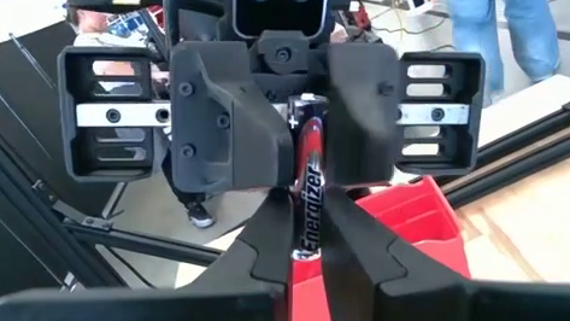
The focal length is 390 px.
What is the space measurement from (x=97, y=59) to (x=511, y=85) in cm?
243.6

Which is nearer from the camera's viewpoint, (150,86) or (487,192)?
(150,86)

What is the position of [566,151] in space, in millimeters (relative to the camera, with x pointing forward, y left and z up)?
(509, -362, 12)

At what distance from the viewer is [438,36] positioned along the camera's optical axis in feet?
10.452

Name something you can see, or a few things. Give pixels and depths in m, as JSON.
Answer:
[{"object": "table", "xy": [552, 209], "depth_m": 0.461}]

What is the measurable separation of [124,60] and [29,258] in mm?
476

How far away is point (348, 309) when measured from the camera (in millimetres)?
77

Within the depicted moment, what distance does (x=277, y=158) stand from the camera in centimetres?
9.5

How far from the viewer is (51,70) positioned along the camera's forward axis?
3.373 meters

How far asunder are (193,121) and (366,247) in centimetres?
9.1

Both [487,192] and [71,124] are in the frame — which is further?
[487,192]

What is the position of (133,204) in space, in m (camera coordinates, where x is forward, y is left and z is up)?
(3.535, 1.408, -0.403)

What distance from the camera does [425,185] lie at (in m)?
0.443

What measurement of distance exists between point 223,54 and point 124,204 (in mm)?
3832

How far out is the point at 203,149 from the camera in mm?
144

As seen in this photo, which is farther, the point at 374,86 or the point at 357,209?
the point at 374,86

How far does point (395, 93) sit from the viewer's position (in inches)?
6.15

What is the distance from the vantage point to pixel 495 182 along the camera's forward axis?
52.1 centimetres
